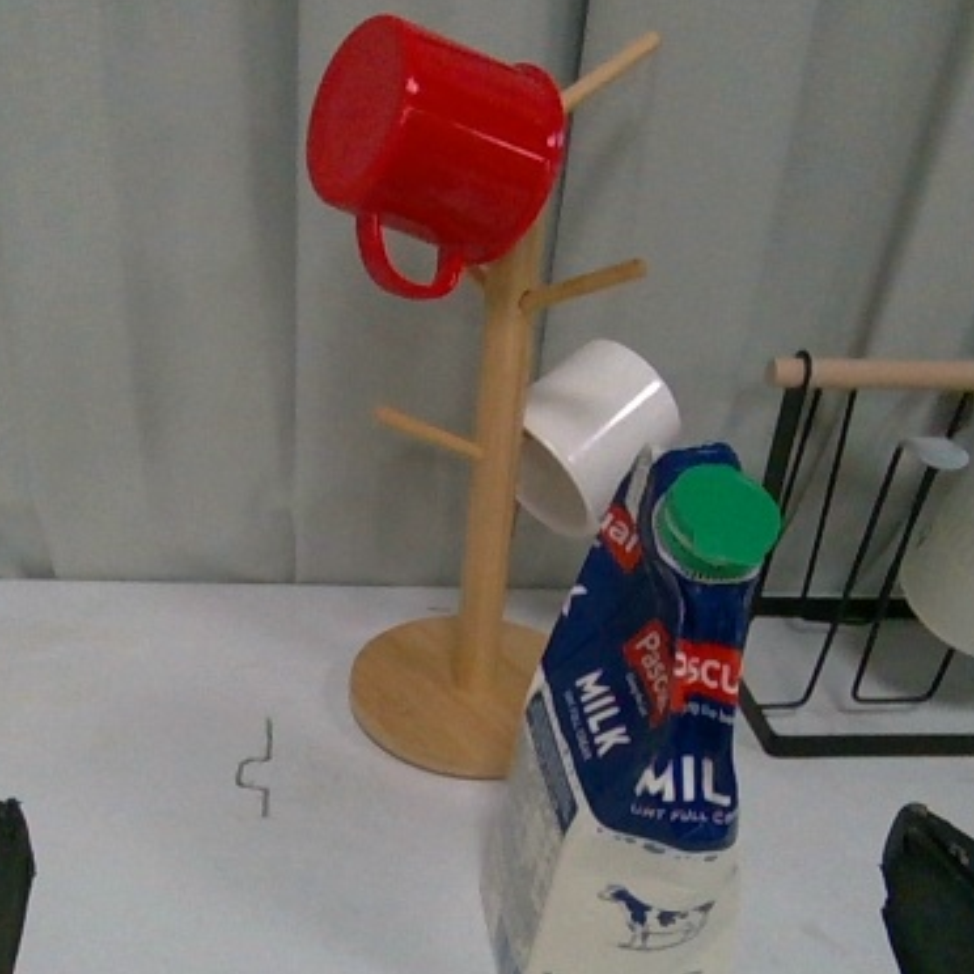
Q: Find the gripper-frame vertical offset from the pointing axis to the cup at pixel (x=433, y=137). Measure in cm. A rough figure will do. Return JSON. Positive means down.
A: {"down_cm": -3}
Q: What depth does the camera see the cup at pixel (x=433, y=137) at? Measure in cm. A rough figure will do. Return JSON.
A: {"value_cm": 35}
